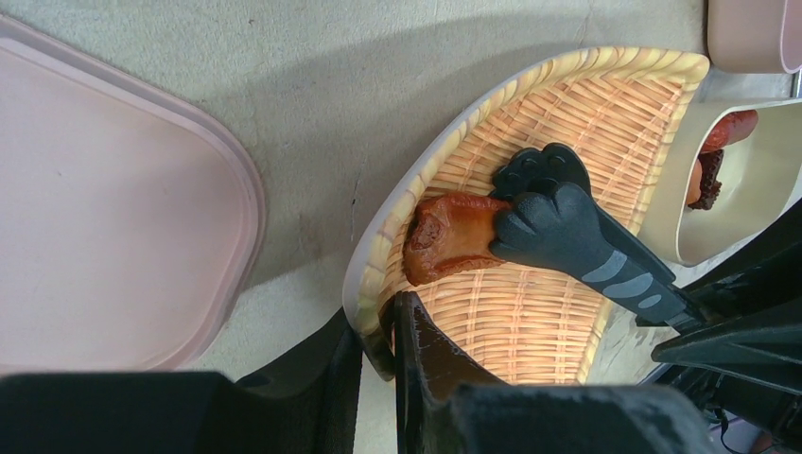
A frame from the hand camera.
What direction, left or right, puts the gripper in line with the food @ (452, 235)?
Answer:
Right.
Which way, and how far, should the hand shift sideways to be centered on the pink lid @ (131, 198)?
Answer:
Left 77 mm.
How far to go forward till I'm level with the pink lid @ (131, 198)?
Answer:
Around 9 mm.
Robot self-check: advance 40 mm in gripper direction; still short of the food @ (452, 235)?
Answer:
No.
